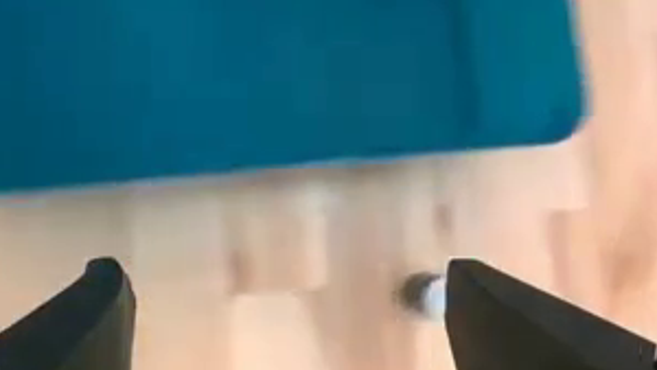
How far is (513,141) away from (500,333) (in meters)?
0.21

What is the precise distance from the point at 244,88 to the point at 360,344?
0.13m

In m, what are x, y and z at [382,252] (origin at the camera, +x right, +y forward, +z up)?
(0.023, 0.333, -0.031)

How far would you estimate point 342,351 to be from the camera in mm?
325

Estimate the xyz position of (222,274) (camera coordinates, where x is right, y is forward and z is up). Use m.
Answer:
(-0.048, 0.312, -0.039)

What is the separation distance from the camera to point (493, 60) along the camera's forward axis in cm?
33.7

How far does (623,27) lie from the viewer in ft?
1.24

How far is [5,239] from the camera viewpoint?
0.29 m

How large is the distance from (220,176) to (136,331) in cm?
7.7

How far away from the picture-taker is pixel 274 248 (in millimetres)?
320

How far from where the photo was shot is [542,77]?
1.008 ft

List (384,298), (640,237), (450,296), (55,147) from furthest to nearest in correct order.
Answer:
(640,237) → (384,298) → (55,147) → (450,296)

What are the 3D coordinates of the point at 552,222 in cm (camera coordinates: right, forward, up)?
(10.5, 35.8, -1.7)

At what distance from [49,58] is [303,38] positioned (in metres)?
0.12

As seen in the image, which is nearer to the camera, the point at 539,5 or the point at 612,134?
the point at 539,5

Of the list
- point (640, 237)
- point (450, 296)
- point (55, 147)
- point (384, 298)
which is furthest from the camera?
point (640, 237)

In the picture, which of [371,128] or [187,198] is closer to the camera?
[187,198]

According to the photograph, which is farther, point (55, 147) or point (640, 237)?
point (640, 237)

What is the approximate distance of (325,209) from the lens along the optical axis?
0.33m

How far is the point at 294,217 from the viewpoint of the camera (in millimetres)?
323

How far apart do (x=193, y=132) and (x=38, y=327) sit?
241 millimetres

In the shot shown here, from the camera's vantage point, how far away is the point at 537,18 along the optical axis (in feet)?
1.00

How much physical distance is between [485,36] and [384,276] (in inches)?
4.74
